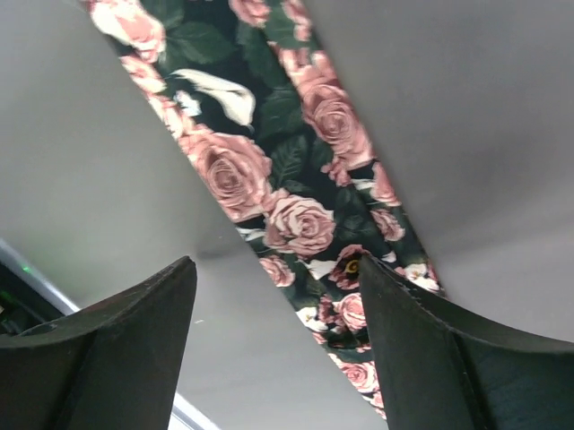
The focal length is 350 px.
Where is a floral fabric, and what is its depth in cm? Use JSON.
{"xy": [236, 75], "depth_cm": 10.9}
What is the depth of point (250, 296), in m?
0.168
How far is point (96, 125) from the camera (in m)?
0.122
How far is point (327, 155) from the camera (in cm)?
12.2
